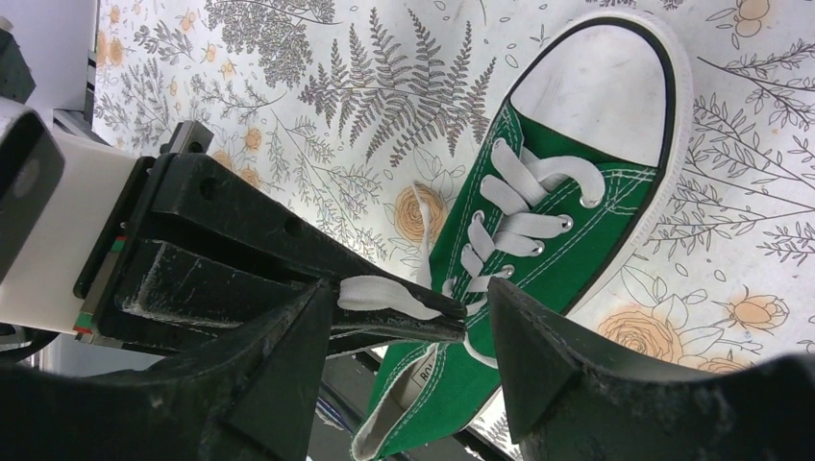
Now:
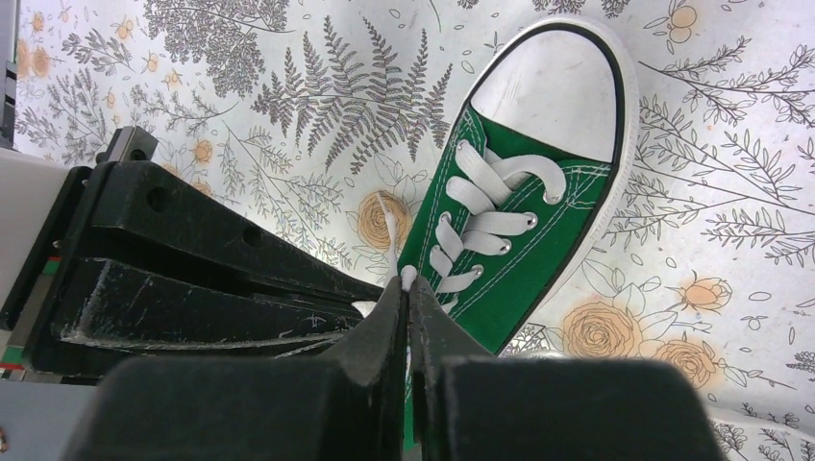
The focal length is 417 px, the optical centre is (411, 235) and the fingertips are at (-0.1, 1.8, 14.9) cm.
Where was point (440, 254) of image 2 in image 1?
[471, 253]
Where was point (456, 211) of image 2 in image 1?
[490, 211]
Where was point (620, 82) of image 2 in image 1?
[672, 81]
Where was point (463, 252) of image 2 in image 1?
[494, 252]
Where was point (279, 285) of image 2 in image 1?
[315, 274]
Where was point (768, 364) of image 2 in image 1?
out of view
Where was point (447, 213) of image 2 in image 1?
[480, 212]
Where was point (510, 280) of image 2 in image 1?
[542, 283]
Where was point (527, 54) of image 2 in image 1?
[571, 50]
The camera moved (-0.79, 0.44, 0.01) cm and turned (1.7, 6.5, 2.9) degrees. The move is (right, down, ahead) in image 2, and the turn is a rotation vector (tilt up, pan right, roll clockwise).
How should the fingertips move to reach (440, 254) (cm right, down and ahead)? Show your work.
Match in image 1: (471, 253)
Lens distortion: small
Corrected for the turn = (471, 253) rotated by (-1.7, -6.5, -2.9) degrees = (424, 263)
Shift in x = 424 − 440 = -16 px
Pixels from centre = 424 − 411 = 13 px
Depth = (focal length × move right − pixels from centre × move ahead) / shift = (417 × (-0.79) − 13 × 0.01) / (-16) = (-329.43 − 0.13) / (-16) = -329.56 / (-16) = 20.6 cm
Right of the camera = (x − centre x) × depth / focal length = (440 − 411) × 20.6 / 417 = 1.4 cm
Down from the camera = (y − centre y) × depth / focal length = (254 − 235) × 20.6 / 417 = 0.9 cm
Offset = (right, down, depth) − fingertips = (1.4, 0.9, 20.6) − (-0.1, 1.8, 14.9) = (1.5, -0.9, 5.7) cm
If I closed now, would that point be between the fingertips? no
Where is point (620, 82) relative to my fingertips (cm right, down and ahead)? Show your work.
Match in image 1: (672, 81)
Lens distortion: small
Corrected for the turn = (672, 81) rotated by (-1.7, -6.5, -2.9) degrees = (601, 93)
Shift in x = 601 − 620 = -19 px
Pixels from centre = 601 − 411 = 190 px
Depth = (focal length × move right − pixels from centre × move ahead) / shift = (417 × (-0.79) − 190 × 0.01) / (-19) = (-329.43 − 1.9) / (-19) = -331.33 / (-19) = 17.4 cm
Right of the camera = (x − centre x) × depth / focal length = (620 − 411) × 17.4 / 417 = 8.7 cm
Down from the camera = (y − centre y) × depth / focal length = (82 − 235) × 17.4 / 417 = -6.4 cm
Offset = (right, down, depth) − fingertips = (8.7, -6.4, 17.4) − (-0.1, 1.8, 14.9) = (8.8, -8.2, 2.5) cm
If I closed now, would that point be between the fingertips? no
